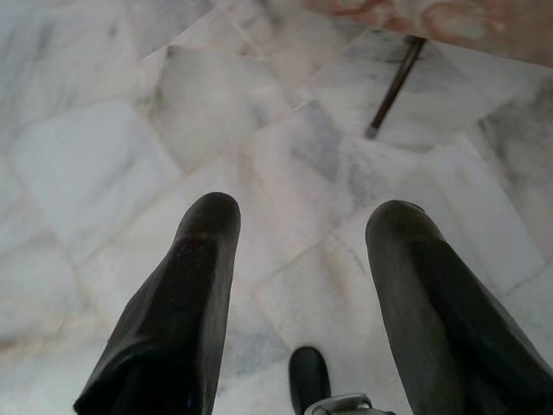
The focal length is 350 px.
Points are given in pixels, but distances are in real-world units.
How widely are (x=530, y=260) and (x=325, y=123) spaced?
504 millimetres

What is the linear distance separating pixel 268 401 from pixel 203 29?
33.49 inches

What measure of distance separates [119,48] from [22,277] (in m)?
0.571

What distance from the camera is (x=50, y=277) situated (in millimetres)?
703

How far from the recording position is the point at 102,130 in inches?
31.79

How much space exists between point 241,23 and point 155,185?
18.43 inches

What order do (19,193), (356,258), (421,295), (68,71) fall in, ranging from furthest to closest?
1. (68,71)
2. (19,193)
3. (356,258)
4. (421,295)

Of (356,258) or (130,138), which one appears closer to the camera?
(356,258)

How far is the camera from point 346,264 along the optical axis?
2.284 feet

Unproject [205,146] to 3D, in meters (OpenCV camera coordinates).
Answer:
(-0.165, -0.140, 0.783)

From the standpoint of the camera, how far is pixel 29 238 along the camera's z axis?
73.0 cm

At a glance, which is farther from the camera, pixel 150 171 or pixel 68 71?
pixel 68 71

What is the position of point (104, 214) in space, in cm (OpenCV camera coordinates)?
(-36.9, 1.1, 74.1)

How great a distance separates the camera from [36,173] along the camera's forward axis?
2.572ft

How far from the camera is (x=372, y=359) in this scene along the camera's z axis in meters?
0.647

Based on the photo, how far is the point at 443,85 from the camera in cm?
84.0

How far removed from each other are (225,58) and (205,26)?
112 millimetres

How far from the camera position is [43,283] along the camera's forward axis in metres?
0.700

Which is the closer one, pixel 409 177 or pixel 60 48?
pixel 409 177

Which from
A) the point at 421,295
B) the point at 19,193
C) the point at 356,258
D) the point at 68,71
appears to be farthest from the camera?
the point at 68,71

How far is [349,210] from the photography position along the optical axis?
0.728 metres

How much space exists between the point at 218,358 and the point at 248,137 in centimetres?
73.8

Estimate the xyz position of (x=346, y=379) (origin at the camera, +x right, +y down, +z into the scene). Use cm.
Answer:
(12.2, 30.9, 63.9)
